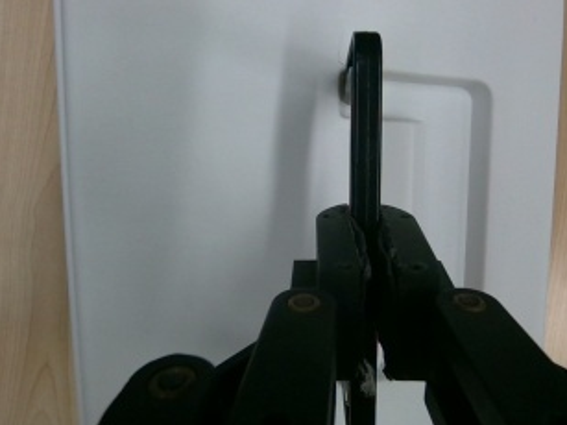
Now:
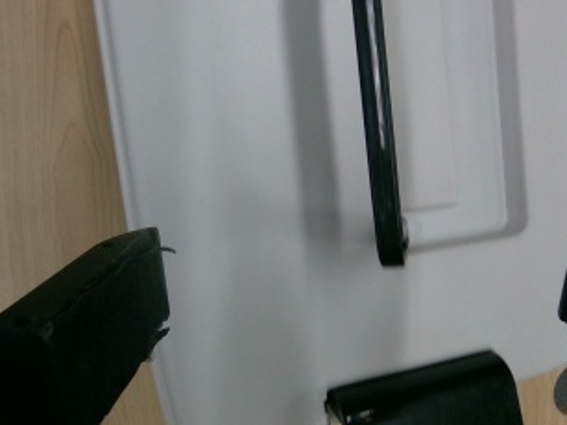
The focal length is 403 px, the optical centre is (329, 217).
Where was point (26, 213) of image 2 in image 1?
[0, 246]
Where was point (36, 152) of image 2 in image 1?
[18, 189]
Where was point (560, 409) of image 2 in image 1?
out of view
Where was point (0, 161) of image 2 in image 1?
out of view
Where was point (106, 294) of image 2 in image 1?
on the gripper
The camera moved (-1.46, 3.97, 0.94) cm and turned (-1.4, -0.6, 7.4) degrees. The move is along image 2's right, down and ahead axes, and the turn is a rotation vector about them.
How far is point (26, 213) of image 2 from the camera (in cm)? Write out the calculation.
Match in image 1: (0, 246)
Lens distortion: small
Corrected for the turn = (0, 246) rotated by (1.4, 0.6, -7.4) degrees = (14, 277)
Parallax in y = 277 - 213 = 64 px
Pixels from centre = 277 - 217 = 60 px
Depth = (focal length * move down - pixels from centre * move ahead) / parallax = (403 * 3.97 - 60 * 0.94) / 64 = (1599.91 - 56.4) / 64 = 1543.51 / 64 = 24.1 cm
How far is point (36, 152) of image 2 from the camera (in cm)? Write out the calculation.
Match in image 1: (18, 189)
Lens distortion: small
Corrected for the turn = (18, 189) rotated by (1.4, 0.6, -7.4) degrees = (23, 219)
Parallax in y = 219 - 152 = 67 px
Pixels from centre = 219 - 217 = 2 px
Depth = (focal length * move down - pixels from centre * move ahead) / parallax = (403 * 3.97 - 2 * 0.94) / 67 = (1599.91 - 1.88) / 67 = 1598.03 / 67 = 23.9 cm
